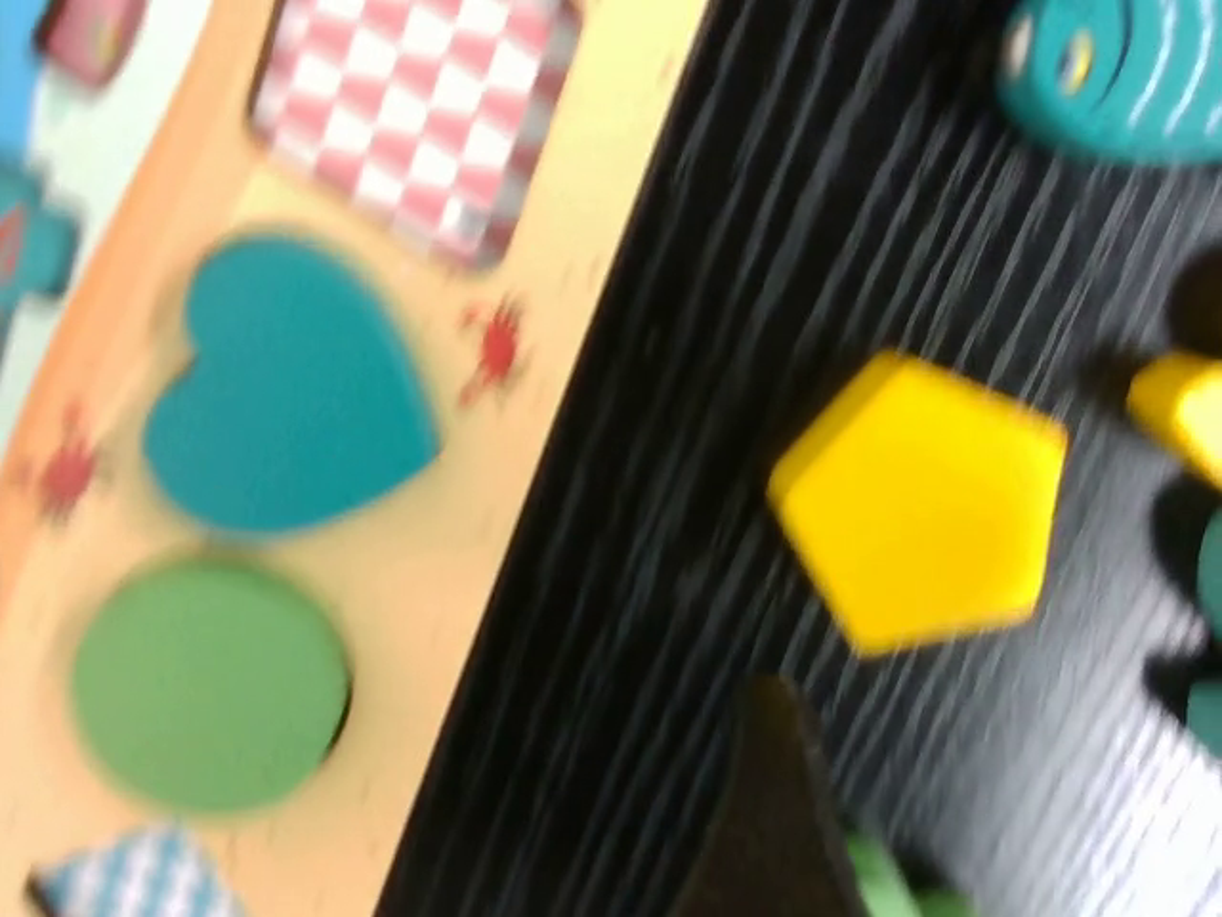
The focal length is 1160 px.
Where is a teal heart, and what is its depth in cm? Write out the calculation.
Pixel: (285, 390)
Edges: (208, 259), (332, 517)
Size in the image = √((332 - 208)² + (517 - 259)²) = 286 px
Real size ≈ 3.5 cm
Depth = focal length · real size / size in the image = 1160 · 3.5 / 286 = 14.2 cm
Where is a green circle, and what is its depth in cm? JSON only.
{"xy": [205, 679], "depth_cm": 15.3}
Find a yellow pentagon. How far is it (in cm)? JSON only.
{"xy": [928, 503], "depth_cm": 14.2}
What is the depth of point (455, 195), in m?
0.14
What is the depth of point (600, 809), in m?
0.17
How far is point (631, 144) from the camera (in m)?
0.14
